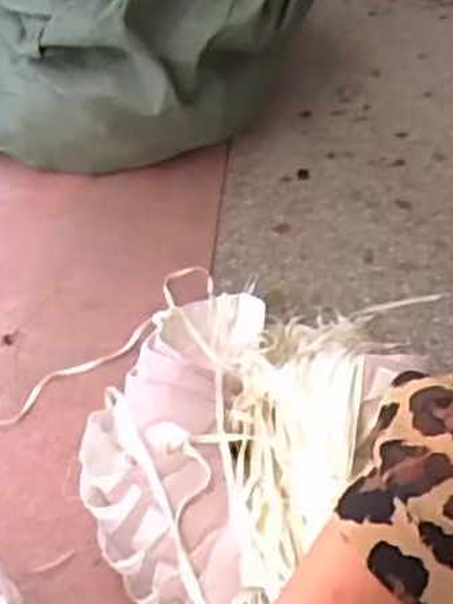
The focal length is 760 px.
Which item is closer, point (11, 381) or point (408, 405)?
point (408, 405)

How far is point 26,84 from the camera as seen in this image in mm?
1311

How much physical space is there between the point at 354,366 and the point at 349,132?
2.523 feet

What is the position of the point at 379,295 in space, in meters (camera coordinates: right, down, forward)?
(0.240, -0.011, 1.223)

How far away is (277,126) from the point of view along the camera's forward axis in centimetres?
150.3

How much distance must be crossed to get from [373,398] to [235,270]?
1.451 feet

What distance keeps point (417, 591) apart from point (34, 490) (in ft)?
2.43

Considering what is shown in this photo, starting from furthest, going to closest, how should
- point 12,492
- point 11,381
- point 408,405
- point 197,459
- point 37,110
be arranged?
point 37,110 → point 11,381 → point 12,492 → point 197,459 → point 408,405

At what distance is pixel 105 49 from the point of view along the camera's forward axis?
1.14 m

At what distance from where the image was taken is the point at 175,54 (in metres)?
1.23

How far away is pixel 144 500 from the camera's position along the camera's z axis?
0.82 m

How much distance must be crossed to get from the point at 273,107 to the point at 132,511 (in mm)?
911

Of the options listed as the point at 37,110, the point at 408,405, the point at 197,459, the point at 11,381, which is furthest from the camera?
the point at 37,110

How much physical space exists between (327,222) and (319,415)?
557mm

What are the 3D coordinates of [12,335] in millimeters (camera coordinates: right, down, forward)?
(-328, 51, 1153)

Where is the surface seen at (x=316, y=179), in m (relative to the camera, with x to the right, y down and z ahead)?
(0.168, -0.230, 1.420)

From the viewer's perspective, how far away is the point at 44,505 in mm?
940

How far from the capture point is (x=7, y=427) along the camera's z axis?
103.7 cm

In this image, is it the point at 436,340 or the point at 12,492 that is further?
the point at 436,340

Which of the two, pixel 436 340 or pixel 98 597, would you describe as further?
pixel 436 340

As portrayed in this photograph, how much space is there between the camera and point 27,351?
45.22 inches

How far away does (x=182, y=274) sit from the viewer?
1.22 metres

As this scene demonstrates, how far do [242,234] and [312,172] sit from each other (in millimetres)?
241
